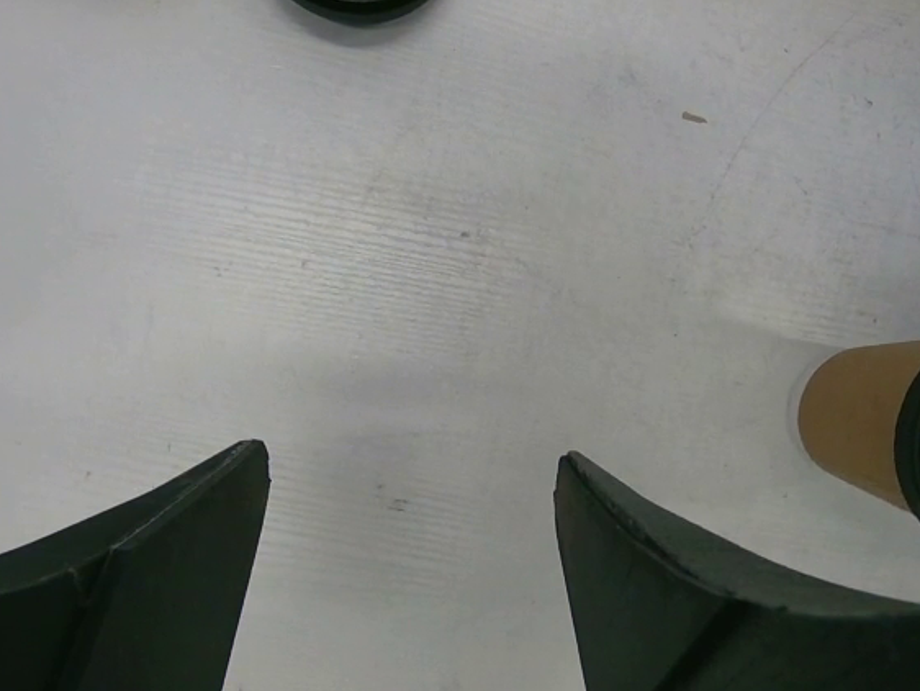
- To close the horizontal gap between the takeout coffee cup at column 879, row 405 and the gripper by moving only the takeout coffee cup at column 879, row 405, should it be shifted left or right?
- Left
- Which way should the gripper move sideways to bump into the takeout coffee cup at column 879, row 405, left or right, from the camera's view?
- Right
